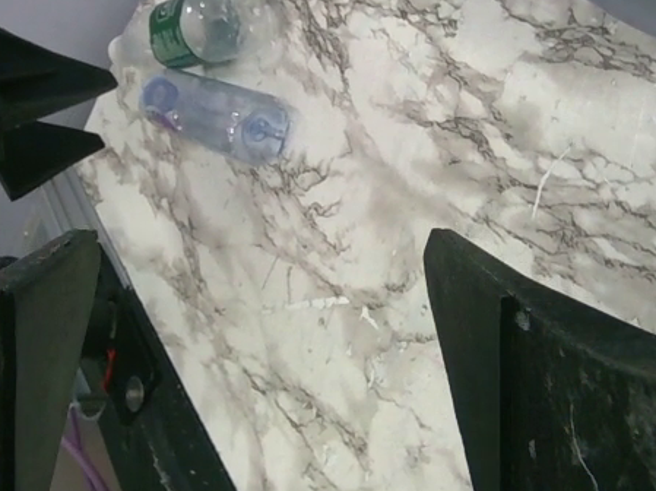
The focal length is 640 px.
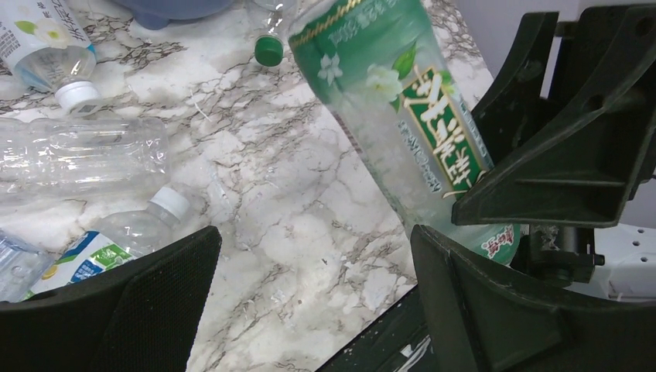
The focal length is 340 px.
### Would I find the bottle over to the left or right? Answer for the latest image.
left

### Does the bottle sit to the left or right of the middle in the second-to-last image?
left

